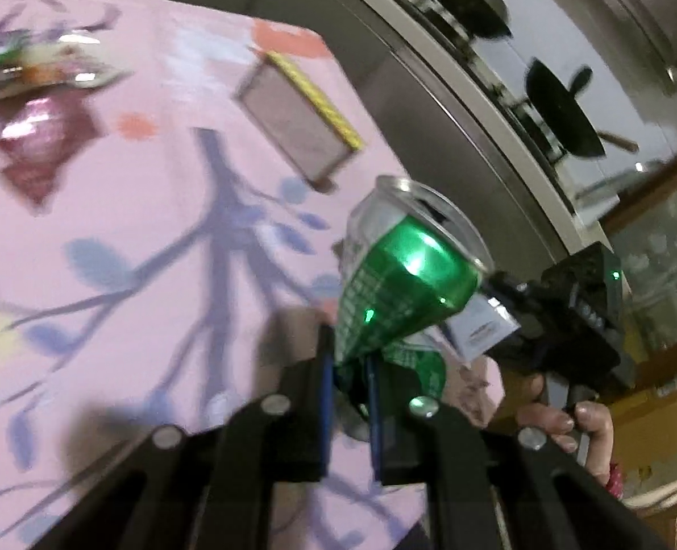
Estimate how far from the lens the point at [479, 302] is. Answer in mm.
~206 millimeters
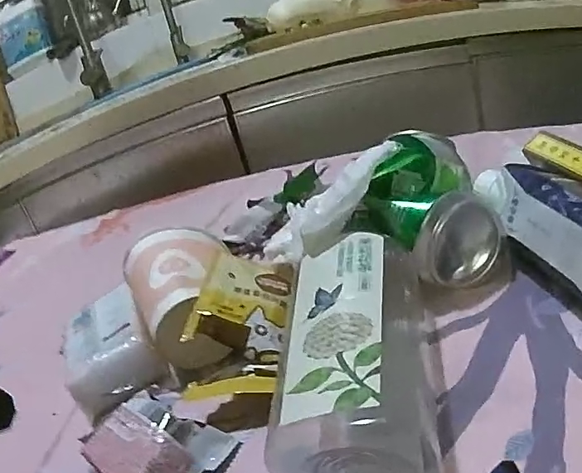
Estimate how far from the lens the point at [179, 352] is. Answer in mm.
~294 millimeters
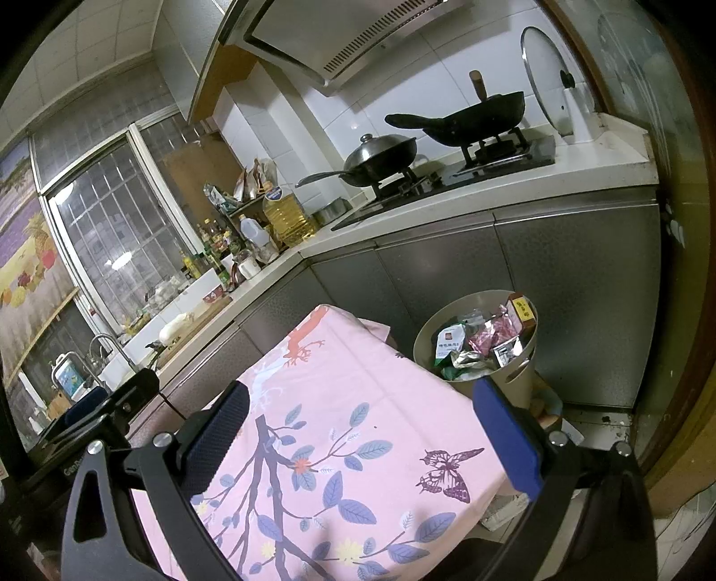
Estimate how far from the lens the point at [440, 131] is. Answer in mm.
~531 millimeters
